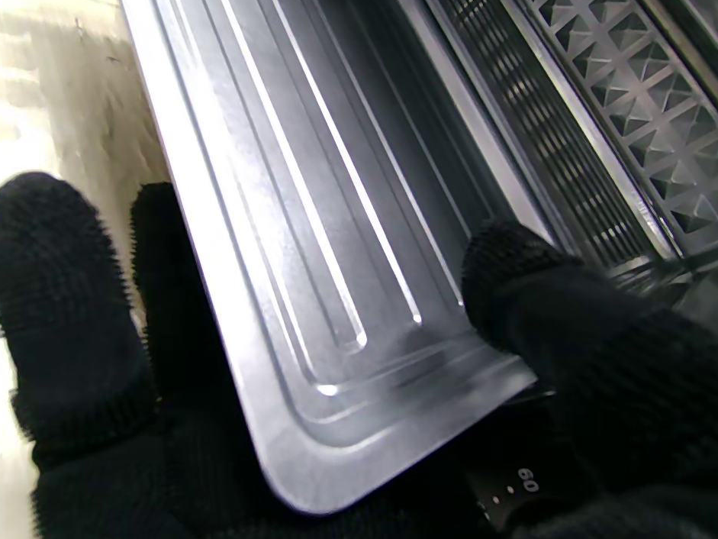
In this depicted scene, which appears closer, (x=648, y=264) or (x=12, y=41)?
(x=12, y=41)

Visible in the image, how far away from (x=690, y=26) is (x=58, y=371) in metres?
0.28

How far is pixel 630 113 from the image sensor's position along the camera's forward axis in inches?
8.79

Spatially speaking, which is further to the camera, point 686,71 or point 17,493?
point 686,71

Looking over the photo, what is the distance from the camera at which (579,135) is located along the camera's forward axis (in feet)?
0.79

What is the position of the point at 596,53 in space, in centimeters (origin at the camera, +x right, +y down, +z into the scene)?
(13.5, -12.3, 23.3)

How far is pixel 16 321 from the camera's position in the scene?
2.41 inches

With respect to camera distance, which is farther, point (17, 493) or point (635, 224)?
point (635, 224)

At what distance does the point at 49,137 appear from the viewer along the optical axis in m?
0.15

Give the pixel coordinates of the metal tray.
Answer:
(320, 247)

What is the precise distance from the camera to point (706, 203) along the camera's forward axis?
0.20 meters

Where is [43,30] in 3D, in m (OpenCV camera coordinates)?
(-0.124, -0.094, 0.164)

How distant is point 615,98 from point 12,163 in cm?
27.8

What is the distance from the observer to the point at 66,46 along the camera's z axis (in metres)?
0.17

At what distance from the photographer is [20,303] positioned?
0.06 m

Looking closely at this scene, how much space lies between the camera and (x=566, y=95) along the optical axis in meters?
0.24

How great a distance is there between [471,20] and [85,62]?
0.776 feet

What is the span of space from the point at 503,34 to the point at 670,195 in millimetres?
143
